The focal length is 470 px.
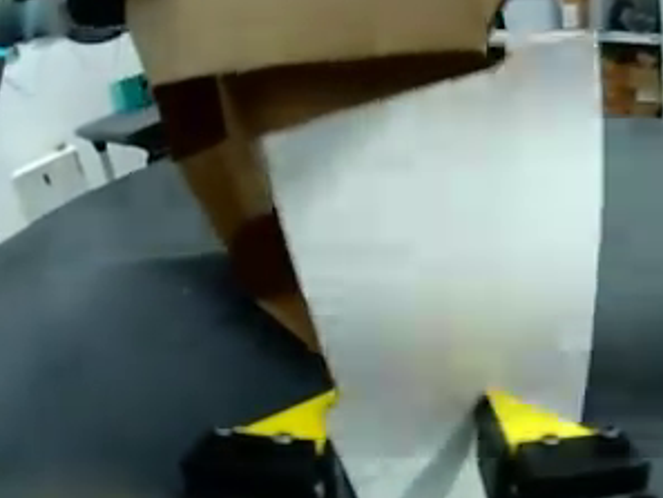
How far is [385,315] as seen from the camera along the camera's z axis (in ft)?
0.279

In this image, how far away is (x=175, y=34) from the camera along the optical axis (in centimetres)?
16.6

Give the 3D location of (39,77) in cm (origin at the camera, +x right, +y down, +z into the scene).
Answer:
(-183.8, -97.0, 231.2)

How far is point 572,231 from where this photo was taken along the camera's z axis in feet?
0.333

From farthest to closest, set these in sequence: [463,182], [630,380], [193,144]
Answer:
[193,144], [630,380], [463,182]

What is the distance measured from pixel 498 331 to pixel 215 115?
0.197 metres

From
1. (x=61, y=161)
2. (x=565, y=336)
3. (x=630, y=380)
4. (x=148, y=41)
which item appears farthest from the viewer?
(x=61, y=161)

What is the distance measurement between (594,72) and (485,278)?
53mm

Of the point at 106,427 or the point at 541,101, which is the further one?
the point at 106,427

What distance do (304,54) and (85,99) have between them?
2994mm

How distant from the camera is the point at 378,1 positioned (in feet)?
0.268

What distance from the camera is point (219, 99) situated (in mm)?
237

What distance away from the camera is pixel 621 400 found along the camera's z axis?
153 mm

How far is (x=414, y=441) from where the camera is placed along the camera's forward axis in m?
0.099

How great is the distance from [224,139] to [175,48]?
0.081 metres

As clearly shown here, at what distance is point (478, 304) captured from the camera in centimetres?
9.3

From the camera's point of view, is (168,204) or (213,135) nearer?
(213,135)

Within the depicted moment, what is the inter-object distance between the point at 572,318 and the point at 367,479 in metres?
0.068

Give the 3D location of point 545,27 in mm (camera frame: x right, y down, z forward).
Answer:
(1218, -1290, 2295)

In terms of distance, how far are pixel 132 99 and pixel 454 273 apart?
216.5 centimetres

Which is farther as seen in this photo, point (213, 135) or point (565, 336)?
point (213, 135)

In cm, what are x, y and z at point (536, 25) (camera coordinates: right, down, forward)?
(117.9, -131.8, 233.4)

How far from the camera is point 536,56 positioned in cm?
8.1
